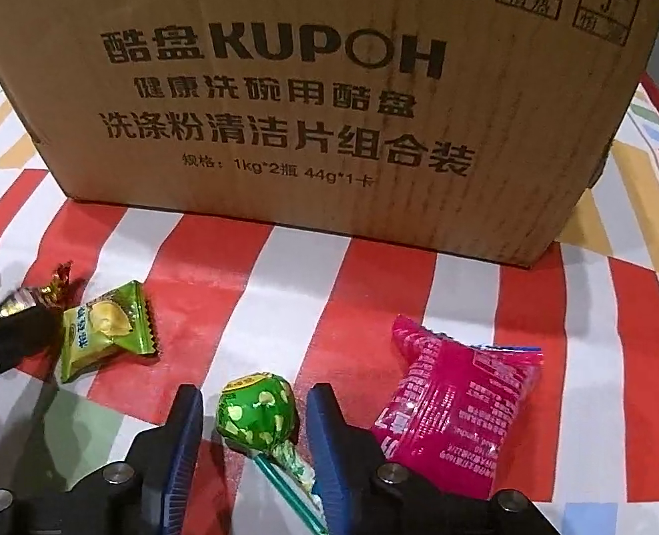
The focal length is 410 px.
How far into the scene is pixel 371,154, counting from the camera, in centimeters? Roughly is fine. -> It's roughly 13 centimeters from the lens.
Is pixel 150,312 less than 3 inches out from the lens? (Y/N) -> N
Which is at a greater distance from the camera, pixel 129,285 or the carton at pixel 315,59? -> It would be pixel 129,285.
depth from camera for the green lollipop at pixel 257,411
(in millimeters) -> Roughly 113 millimeters from the viewpoint.
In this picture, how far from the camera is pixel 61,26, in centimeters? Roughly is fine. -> I'd say 10 centimeters.
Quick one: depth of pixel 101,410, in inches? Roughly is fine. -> 5 inches from the camera.
